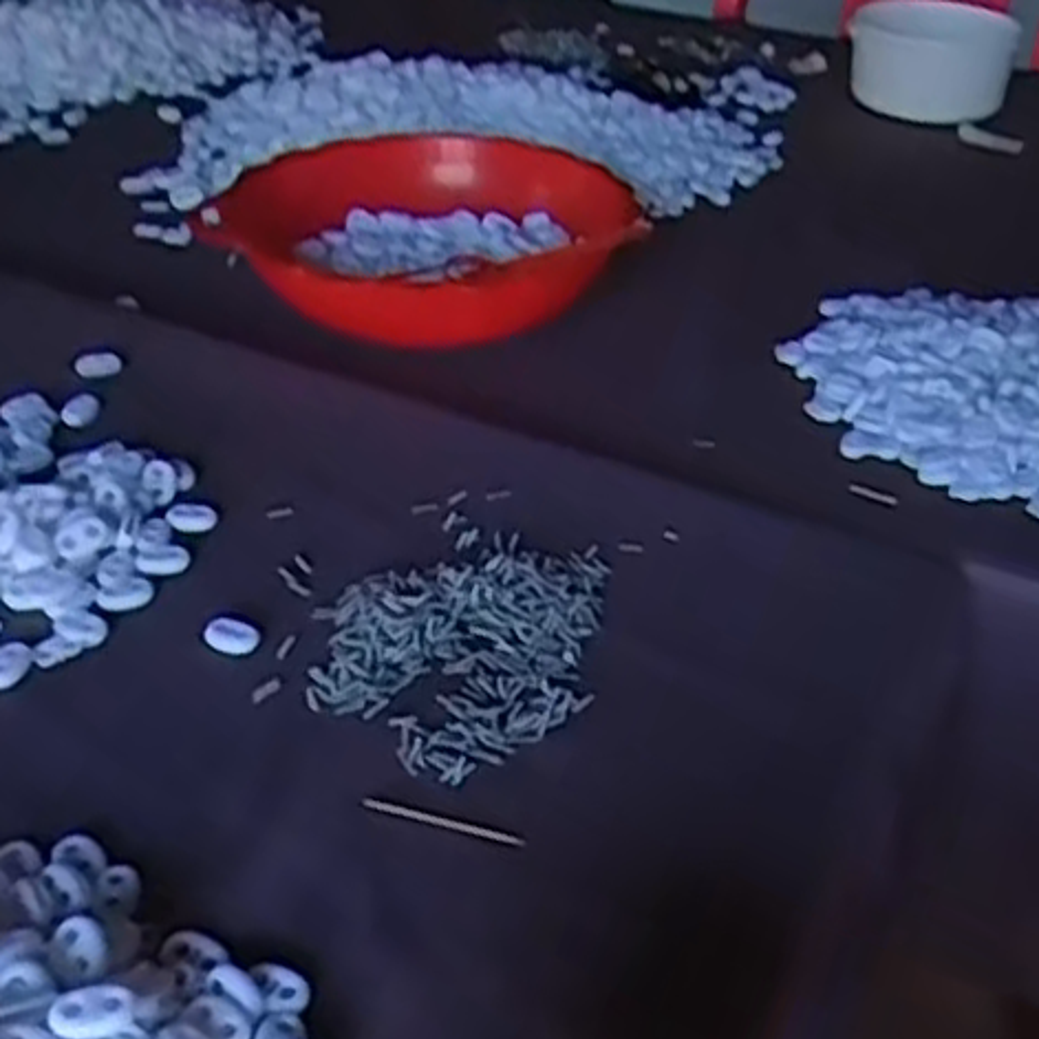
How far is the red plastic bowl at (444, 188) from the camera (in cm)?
79.7
